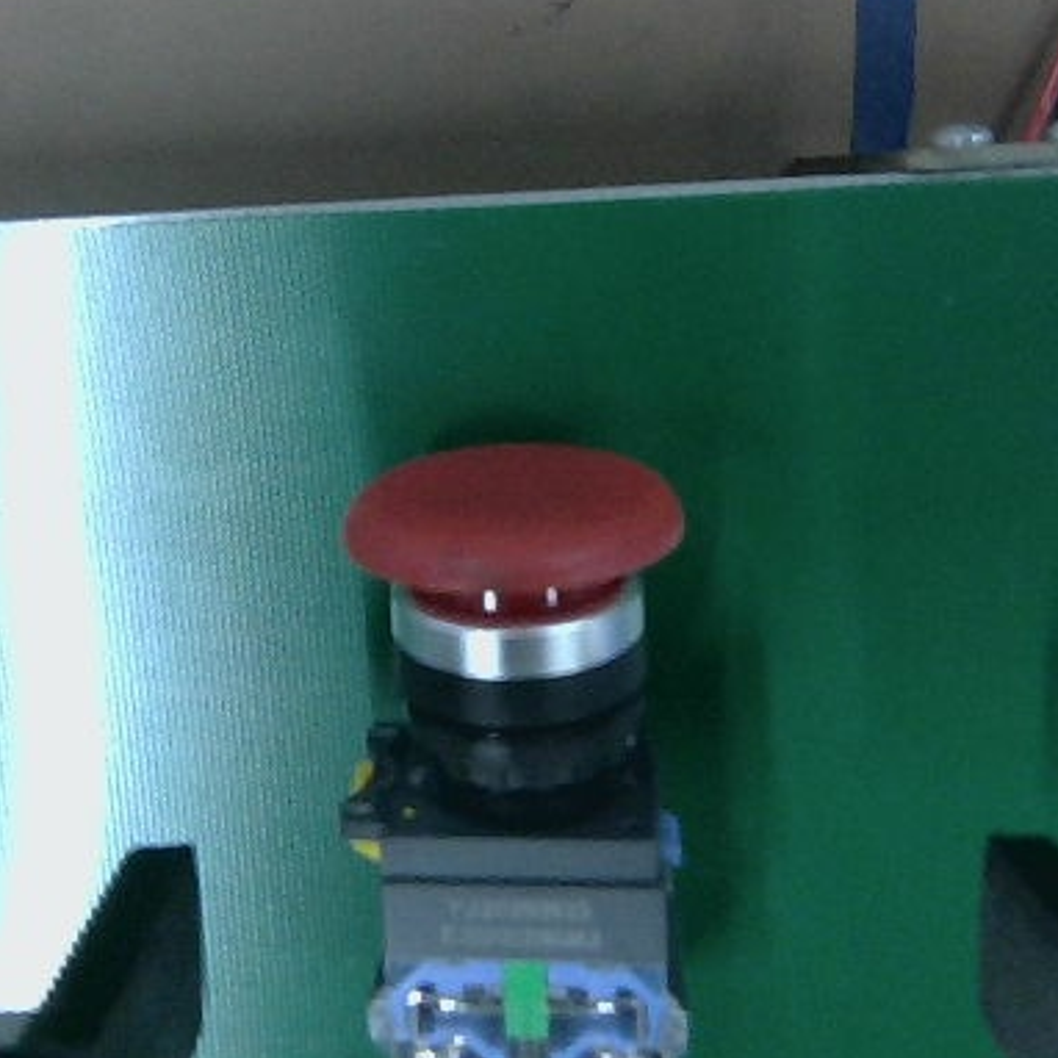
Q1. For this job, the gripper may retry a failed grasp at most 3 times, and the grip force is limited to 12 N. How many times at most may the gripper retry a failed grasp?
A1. The gripper may retry a failed grasp at most 3 times.

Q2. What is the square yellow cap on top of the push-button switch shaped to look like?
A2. The cap is not square or yellow; it is red, rounded and mushroom-shaped.

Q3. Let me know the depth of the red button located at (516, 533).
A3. 0.142 metres

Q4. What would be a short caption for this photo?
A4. Mushroom push button on a green surface

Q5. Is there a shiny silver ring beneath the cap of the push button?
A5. Yes, there is.

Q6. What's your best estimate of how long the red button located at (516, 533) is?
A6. 0.039 metres

